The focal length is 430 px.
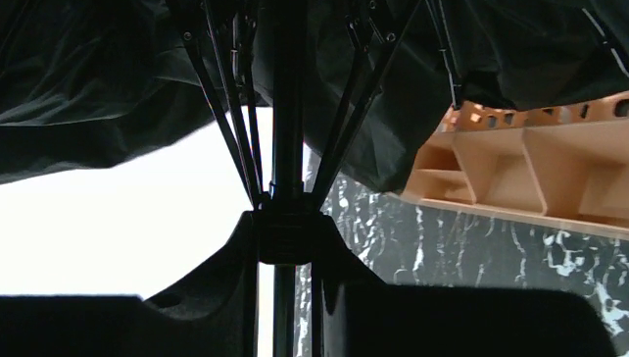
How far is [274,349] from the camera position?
11.9 cm

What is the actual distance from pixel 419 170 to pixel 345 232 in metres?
0.26

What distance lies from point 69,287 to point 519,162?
719 mm

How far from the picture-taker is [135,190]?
81.4cm

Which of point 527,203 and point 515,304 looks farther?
point 527,203

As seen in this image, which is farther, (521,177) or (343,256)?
(521,177)

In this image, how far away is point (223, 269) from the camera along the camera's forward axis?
0.09 m

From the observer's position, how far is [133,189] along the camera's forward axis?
2.664ft

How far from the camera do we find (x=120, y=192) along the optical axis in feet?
2.62

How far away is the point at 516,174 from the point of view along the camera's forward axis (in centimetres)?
41.3

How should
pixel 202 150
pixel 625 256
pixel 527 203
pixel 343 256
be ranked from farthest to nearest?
pixel 202 150
pixel 527 203
pixel 625 256
pixel 343 256

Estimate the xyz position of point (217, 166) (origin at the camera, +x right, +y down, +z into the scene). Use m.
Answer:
(-0.208, -0.026, 0.906)

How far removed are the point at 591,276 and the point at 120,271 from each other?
71.8 cm

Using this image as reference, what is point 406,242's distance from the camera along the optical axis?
567mm

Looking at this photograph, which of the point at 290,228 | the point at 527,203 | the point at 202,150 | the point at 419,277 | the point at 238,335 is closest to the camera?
the point at 238,335

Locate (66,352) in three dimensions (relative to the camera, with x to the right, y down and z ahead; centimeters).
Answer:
(-1.8, 1.3, 3.1)

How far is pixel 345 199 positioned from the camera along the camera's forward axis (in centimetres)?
75.1

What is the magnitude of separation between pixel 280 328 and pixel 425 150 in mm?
393

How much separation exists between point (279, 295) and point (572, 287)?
326 millimetres

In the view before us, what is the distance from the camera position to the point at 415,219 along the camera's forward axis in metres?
0.56

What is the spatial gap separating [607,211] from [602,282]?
58mm

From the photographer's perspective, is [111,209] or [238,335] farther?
[111,209]

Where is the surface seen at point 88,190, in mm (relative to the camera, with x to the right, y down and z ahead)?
(-414, 22, 774)
